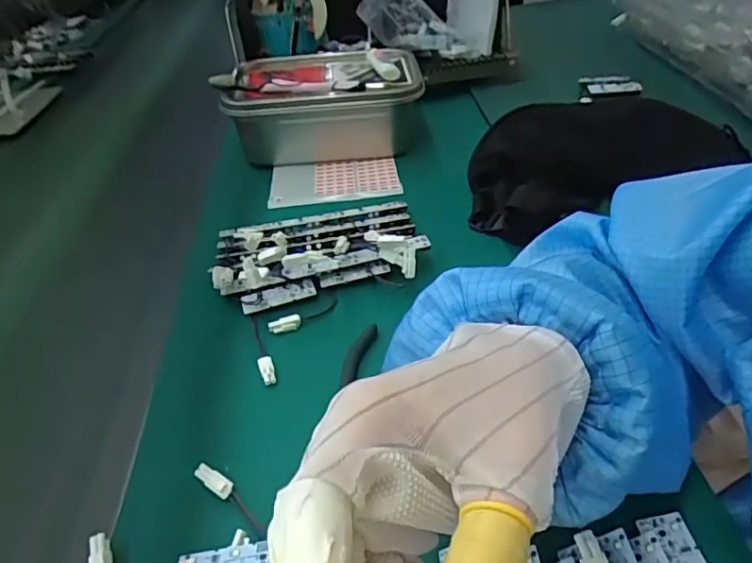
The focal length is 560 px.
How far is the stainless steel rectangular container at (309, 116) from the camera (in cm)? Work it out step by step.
Endpoints: (220, 108), (424, 91)
Actual span: about 26.5 cm
Span in pixels = sqrt((424 - 220)^2 + (108 - 91)^2) = 205 px
Depth = focal length * actual span / span in pixels = 560 * 26.5 / 205 = 72.4 cm
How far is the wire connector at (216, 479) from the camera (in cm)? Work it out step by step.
Endpoints: (196, 468), (231, 494)
Actual span: about 2.8 cm
Span in pixels = sqrt((231 - 196)^2 + (494 - 468)^2) = 44 px
Depth = focal length * actual span / span in pixels = 560 * 2.8 / 44 = 35.6 cm
